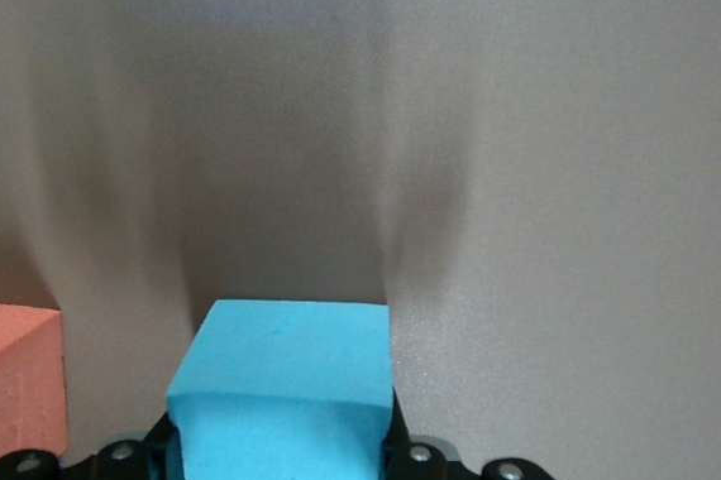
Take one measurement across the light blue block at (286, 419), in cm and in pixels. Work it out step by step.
True size ≈ 5.5 cm
Opposite edges: (172, 419), (390, 419)
Apparent size = 390 - 172 = 218 px
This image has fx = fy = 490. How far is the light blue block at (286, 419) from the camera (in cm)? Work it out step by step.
Distance = focal length * true size / apparent size = 490 * 5.5 / 218 = 12.4 cm
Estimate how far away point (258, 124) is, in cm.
16.1
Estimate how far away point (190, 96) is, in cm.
16.0
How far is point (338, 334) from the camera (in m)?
0.152
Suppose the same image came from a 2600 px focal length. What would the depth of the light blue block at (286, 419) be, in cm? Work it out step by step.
Distance = focal length * true size / apparent size = 2600 * 5.5 / 218 = 65.6 cm
